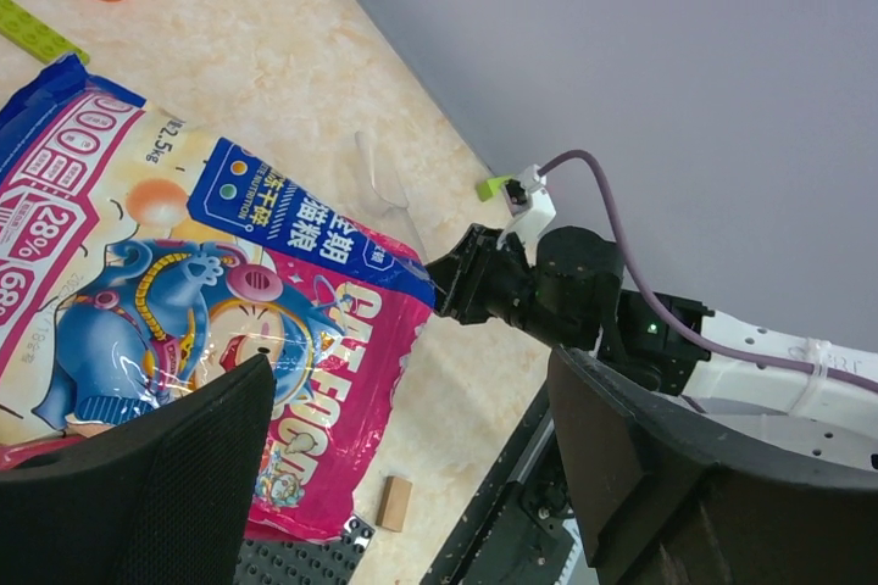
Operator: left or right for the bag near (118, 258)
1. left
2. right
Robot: 1.
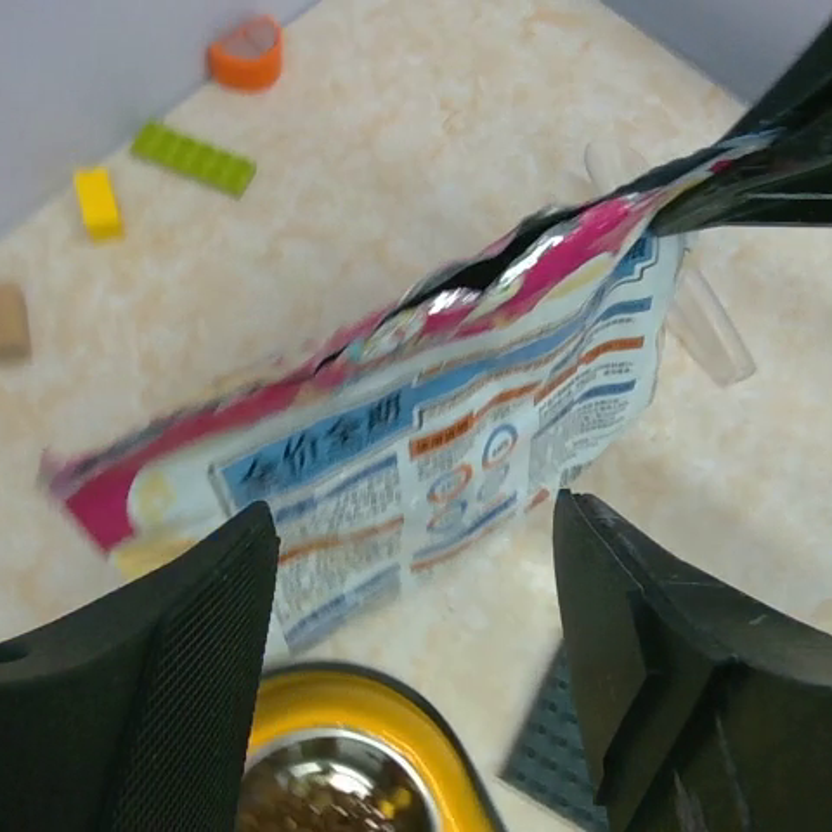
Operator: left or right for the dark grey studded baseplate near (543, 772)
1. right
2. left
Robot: 1.
